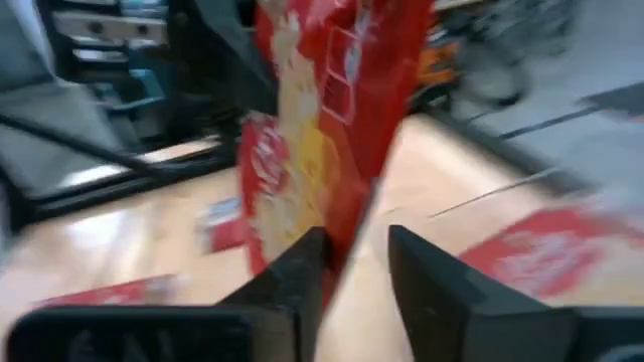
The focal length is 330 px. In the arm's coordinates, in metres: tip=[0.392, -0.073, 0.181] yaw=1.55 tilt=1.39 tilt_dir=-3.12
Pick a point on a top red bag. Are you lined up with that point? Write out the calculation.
Top red bag: pixel (340, 45)
Spot straight below the gripper: (354, 237)
Gap right in the picture ≈ 0.006 m, ignoring height (the point only appears left of the landing spot because of the viewpoint)
Gap up in the picture ≈ 0.019 m
Picture right, in the arm's axes = (cos(yaw), sin(yaw)) = (cos(1.55), sin(1.55)) = (0.021, 1.000)
Picture up, in the arm's axes = (-sin(yaw), cos(yaw)) = (-1.000, 0.021)
Move = gap right × picture right + gap up × picture up = 0.006 × (0.021, 1.000) + 0.019 × (-1.000, 0.021) = (-0.019, 0.006) m
Target = tip + move = (0.392, -0.073) + (-0.019, 0.006) = (0.373, -0.067) m
Length of the move = √((-0.019)² + 0.006²) = 0.01992 m
Lined up (within 0.02 m)? 0.01992 < 0.02, so yes
